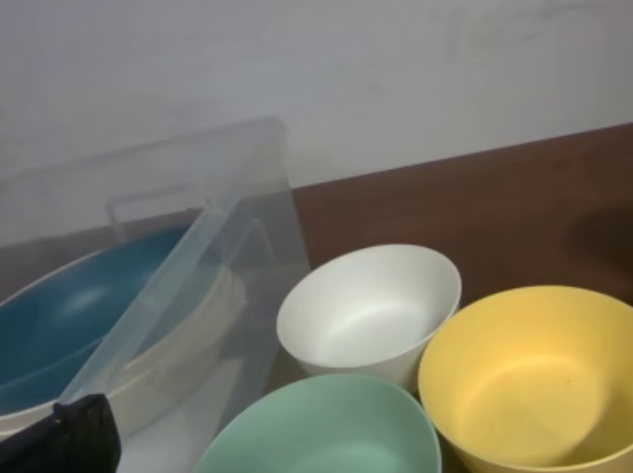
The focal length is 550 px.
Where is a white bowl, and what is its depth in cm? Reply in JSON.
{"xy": [361, 312], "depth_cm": 40.2}
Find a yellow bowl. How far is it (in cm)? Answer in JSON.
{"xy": [548, 366], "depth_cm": 31.8}
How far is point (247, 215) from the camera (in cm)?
36.1
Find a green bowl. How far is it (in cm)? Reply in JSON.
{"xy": [321, 462], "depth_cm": 29.7}
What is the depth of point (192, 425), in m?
0.295
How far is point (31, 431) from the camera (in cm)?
7.7
